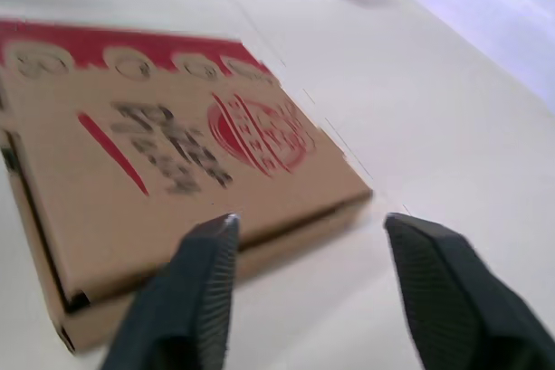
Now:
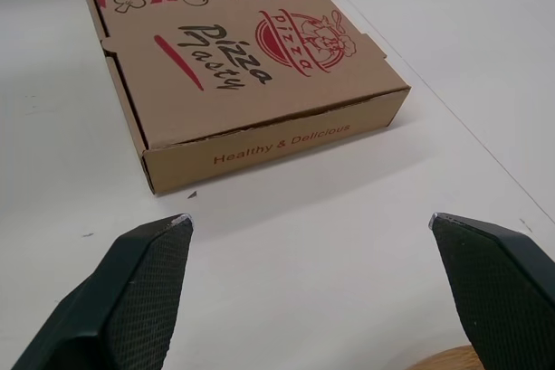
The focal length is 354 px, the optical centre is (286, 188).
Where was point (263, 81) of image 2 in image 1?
[223, 183]
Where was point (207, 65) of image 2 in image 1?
[152, 159]
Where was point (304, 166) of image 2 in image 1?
[264, 282]
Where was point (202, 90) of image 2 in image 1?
[146, 195]
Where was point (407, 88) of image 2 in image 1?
[370, 193]
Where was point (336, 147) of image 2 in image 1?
[296, 255]
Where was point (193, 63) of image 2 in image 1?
[132, 156]
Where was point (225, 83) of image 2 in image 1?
[176, 185]
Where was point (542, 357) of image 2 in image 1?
on the gripper
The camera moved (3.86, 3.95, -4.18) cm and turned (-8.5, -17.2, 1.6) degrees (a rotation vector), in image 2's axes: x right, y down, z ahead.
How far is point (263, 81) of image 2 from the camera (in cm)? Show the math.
Same point in image 1: (223, 183)
Lens distortion: small
Corrected for the turn = (223, 183) rotated by (8.5, 17.2, -1.6) degrees = (329, 130)
Shift in x = 329 - 263 = 66 px
Pixels from centre = 329 - 286 = 43 px
Depth = (focal length · move right - pixels from centre · move ahead) / shift = (354 · 3.86 - 43 · (-4.18)) / 66 = (1366.44 - (-179.74)) / 66 = 1546.18 / 66 = 23.4 cm
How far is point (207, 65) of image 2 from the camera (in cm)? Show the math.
Same point in image 1: (152, 159)
Lens distortion: small
Corrected for the turn = (152, 159) rotated by (8.5, 17.2, -1.6) degrees = (261, 111)
Shift in x = 261 - 207 = 54 px
Pixels from centre = 261 - 286 = -25 px
Depth = (focal length · move right - pixels from centre · move ahead) / shift = (354 · 3.86 - (-25) · (-4.18)) / 54 = (1366.44 - 104.5) / 54 = 1261.94 / 54 = 23.4 cm
